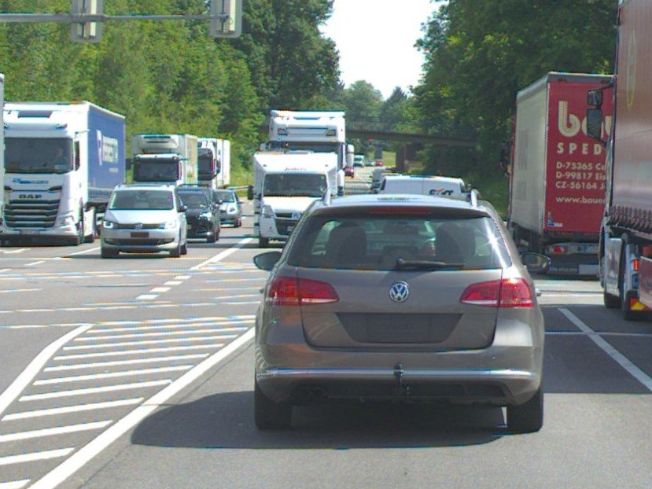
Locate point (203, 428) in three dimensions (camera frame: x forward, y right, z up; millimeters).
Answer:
(16915, -763, -1140)

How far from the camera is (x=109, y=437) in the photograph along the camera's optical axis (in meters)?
16.3

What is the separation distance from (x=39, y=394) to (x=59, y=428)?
3.01 meters

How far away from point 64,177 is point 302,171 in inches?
265

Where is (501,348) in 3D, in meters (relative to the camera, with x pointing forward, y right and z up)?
(15.32, 1.00, -0.59)

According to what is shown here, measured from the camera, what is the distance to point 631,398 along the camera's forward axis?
63.8 feet

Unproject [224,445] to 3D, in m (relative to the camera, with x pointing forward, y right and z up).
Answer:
(15.86, -0.59, -1.17)

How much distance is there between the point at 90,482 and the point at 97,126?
61.7 meters

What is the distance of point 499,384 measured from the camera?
599 inches

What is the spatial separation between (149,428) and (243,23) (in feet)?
129

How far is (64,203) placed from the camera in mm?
75053

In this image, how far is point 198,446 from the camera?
15.8 meters

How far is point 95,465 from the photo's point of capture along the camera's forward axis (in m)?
14.7

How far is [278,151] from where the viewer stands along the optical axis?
7354 cm

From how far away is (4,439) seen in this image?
16.3 meters

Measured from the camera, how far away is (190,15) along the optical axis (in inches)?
2200
